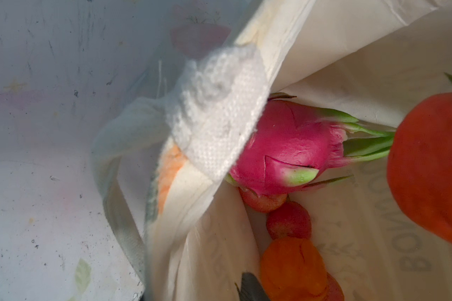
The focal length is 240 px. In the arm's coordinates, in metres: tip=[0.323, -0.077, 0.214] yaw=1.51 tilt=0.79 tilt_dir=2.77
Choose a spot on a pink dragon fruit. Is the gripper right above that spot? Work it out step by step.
Pink dragon fruit: at (299, 142)
Going straight down, the gripper lands at: (153, 238)
Error right in the picture: about 0.091 m
Error up in the picture: about 0.073 m
Picture right, in the arm's axes = (cos(yaw), sin(yaw)) = (cos(1.51), sin(1.51)) = (0.061, 0.998)
Picture up, in the arm's axes = (-sin(yaw), cos(yaw)) = (-0.998, 0.061)
Move = error right * picture right + error up * picture up = 0.091 * (0.061, 0.998) + 0.073 * (-0.998, 0.061) = (-0.067, 0.095) m
Target = tip + move = (0.323, -0.077) + (-0.067, 0.095) = (0.256, 0.018) m
Length of the move = sqrt((-0.067)^2 + 0.095^2) = 0.116 m
Lined up (within 0.02 m)? 0.116 >= 0.02, so no
